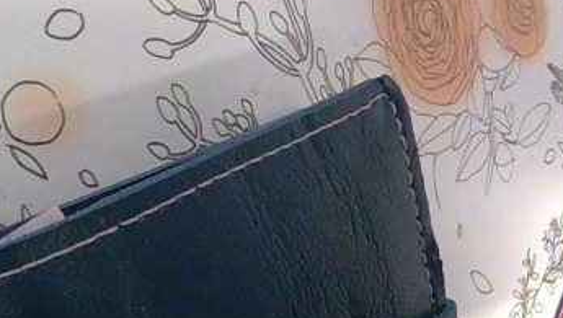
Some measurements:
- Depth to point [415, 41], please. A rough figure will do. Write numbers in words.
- Sixteen centimetres
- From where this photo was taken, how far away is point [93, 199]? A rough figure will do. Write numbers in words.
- Ten centimetres
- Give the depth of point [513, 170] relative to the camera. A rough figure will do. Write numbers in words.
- Eighteen centimetres
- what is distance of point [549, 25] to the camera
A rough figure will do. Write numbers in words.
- Twenty centimetres
